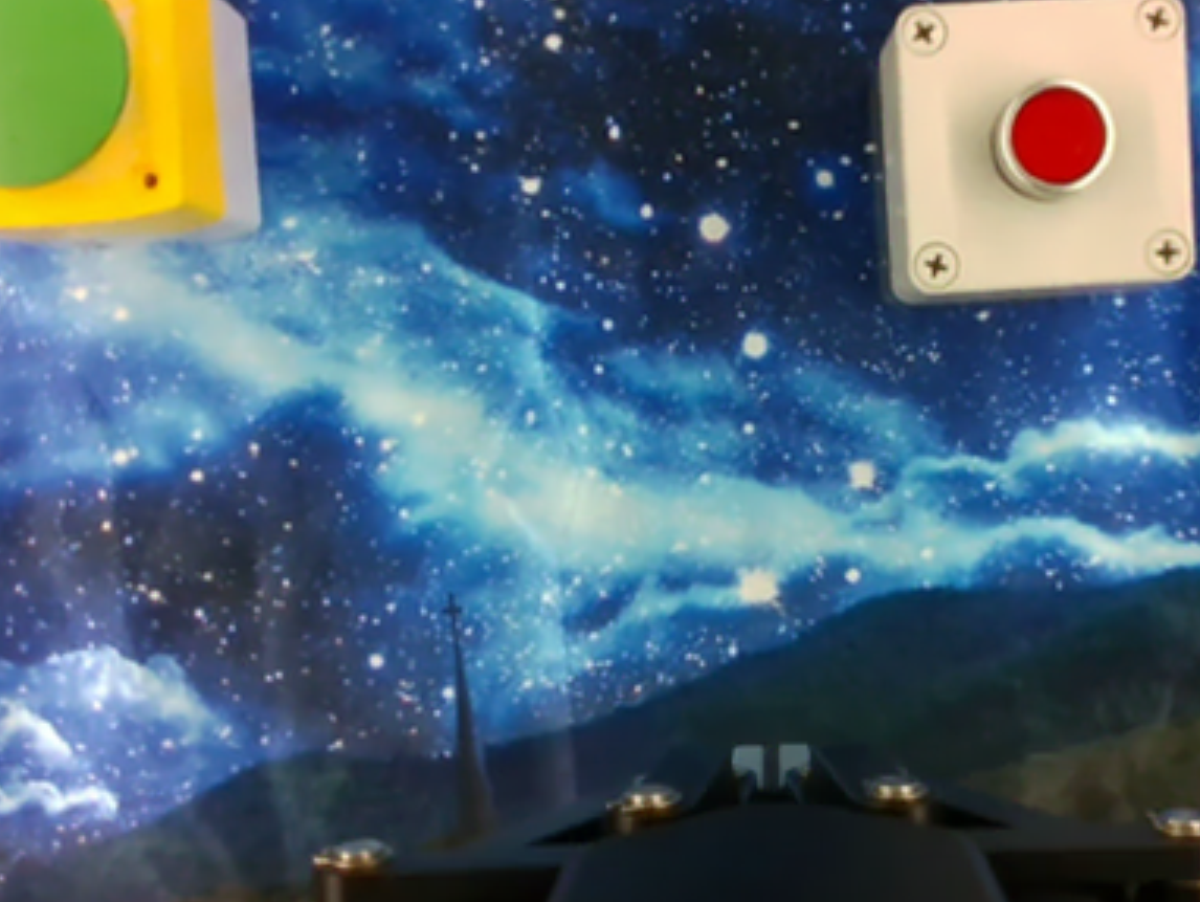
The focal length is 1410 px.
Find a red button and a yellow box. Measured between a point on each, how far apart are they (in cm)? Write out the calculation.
Red button: at (1053, 127), depth ≈ 35.4 cm
Yellow box: at (164, 183), depth ≈ 37.8 cm
Gap across the image ≈ 23.2 cm
Depth gap = 37.8 - 35.4 = 2.4 cm
Total distance = √(gap across the image² + depth gap²) = √(23.2² + 2.4²) = 23.3 cm
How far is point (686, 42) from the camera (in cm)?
44.5
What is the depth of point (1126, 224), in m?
0.367
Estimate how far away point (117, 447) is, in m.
0.442
